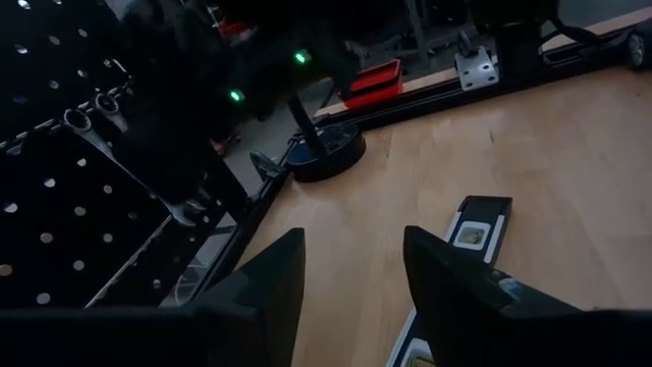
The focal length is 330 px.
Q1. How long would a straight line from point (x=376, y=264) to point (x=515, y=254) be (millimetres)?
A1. 118 mm

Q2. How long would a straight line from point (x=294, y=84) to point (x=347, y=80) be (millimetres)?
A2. 40 mm

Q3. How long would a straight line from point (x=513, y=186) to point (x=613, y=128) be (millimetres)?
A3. 124 mm

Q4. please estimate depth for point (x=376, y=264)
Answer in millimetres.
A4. 313 mm

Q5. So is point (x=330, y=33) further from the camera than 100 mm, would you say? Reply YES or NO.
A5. YES

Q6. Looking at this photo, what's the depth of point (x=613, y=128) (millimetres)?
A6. 335 mm

